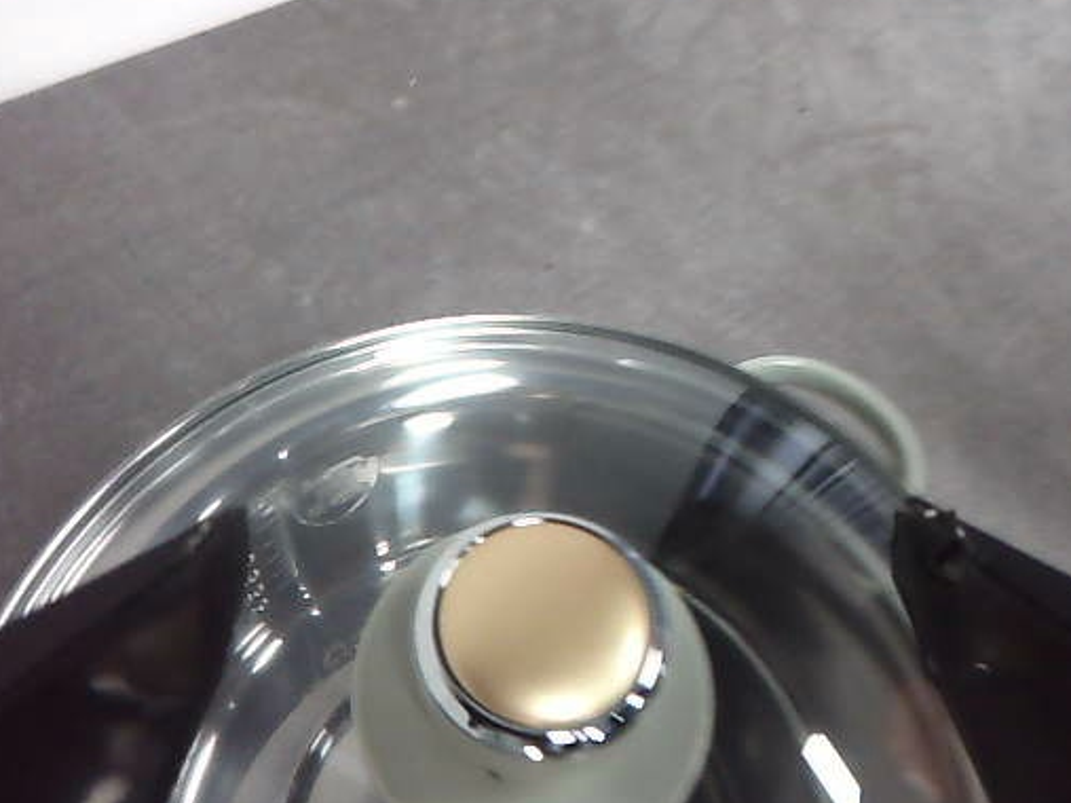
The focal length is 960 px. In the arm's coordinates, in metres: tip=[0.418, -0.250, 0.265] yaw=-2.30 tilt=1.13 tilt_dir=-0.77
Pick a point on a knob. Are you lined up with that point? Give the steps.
Knob: pixel (541, 624)
Going straight down, the gripper lands at: (556, 692)
Offset right in the picture ≈ -0.003 m
Offset up in the picture ≈ 0.012 m
Picture right, in the arm's axes = (cos(yaw), sin(yaw)) = (cos(-2.30), sin(-2.30)) = (-0.666, -0.746)
Picture up, in the arm's axes = (-sin(yaw), cos(yaw)) = (0.746, -0.666)
Move = offset right · picture right + offset up · picture up = -0.003 · (-0.666, -0.746) + 0.012 · (0.746, -0.666) = (0.011, -0.006) m
New position = tip + move = (0.418, -0.250) + (0.011, -0.006) = (0.429, -0.256) m
Distance to move = √(0.011² + (-0.006)²) = 0.013 m
Lined up (within 0.02 m)? 0.013 < 0.02, so yes
